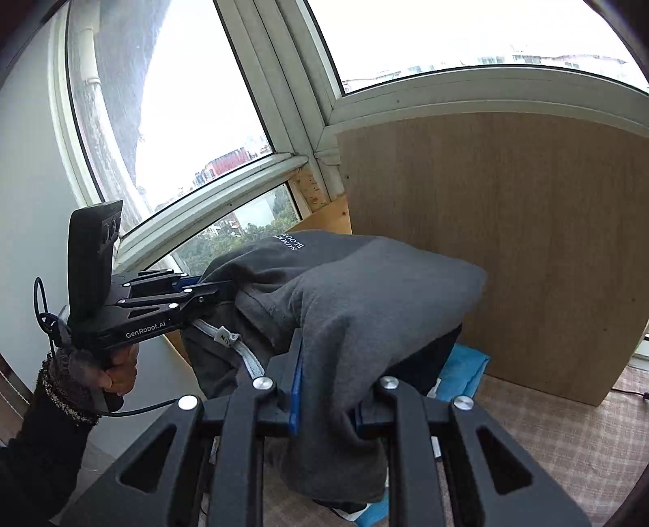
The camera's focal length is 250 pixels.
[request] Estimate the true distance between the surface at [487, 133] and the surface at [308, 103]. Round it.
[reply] 13 inches
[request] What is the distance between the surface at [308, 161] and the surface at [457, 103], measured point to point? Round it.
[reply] 12 inches
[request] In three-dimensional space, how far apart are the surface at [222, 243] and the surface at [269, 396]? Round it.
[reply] 16 inches
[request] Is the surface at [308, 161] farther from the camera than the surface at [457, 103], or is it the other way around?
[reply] the surface at [308, 161]
